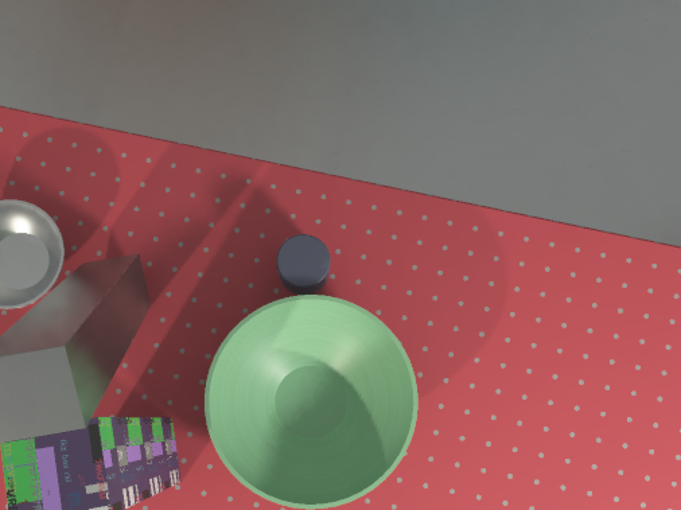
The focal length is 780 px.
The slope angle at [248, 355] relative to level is 46 degrees.
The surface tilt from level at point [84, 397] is 89 degrees.
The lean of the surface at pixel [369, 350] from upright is 45 degrees.
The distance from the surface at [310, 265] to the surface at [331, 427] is 12 cm.
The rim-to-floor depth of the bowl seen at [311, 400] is 5 cm.
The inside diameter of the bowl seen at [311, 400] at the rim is 14 cm.
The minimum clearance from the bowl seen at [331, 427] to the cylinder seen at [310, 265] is 1 cm.
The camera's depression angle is 78 degrees.
